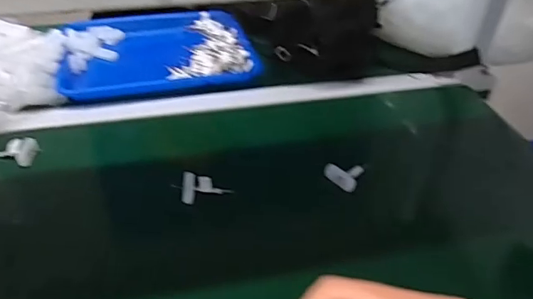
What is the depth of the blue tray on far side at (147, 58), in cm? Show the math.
Edge pixels: (55, 76), (260, 56)
Actual size ~ 36.7 cm
Apparent size = sqrt((260 - 55)**2 + (76 - 56)**2) = 206 px
Focal length ~ 480 px
Depth = focal length * actual size / apparent size = 480 * 36.7 / 206 = 85.5 cm
